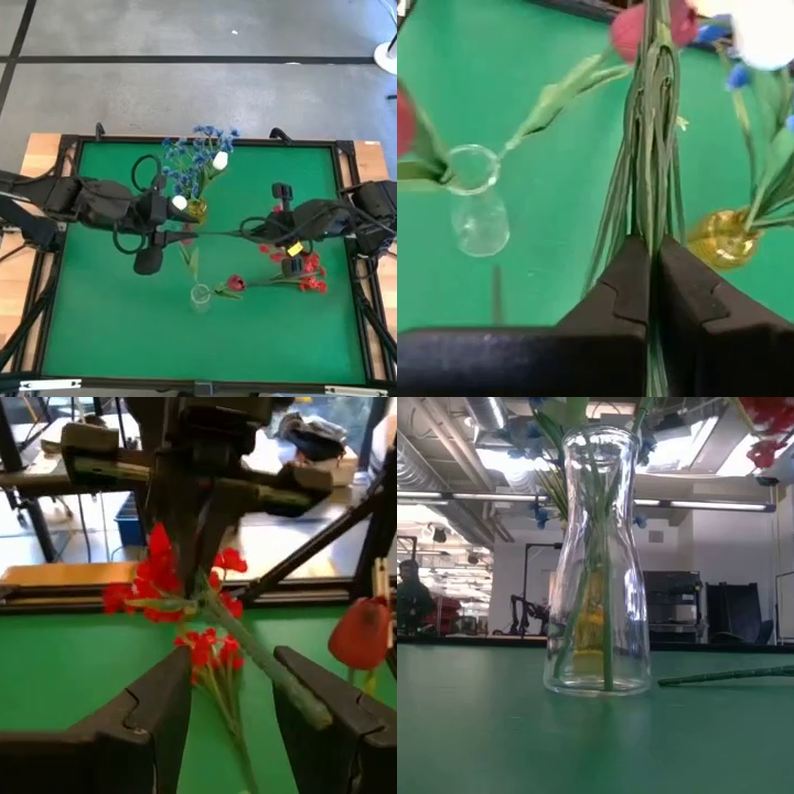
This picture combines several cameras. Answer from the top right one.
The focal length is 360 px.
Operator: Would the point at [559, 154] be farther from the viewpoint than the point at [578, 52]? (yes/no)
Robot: no
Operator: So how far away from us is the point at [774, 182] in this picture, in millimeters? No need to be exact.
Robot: 288 mm
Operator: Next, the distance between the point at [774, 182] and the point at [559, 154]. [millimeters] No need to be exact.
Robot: 273 mm
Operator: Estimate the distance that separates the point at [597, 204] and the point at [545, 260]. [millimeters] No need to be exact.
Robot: 97 mm
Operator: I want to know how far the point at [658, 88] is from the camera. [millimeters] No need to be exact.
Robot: 112 mm
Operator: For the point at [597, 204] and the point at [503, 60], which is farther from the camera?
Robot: the point at [503, 60]
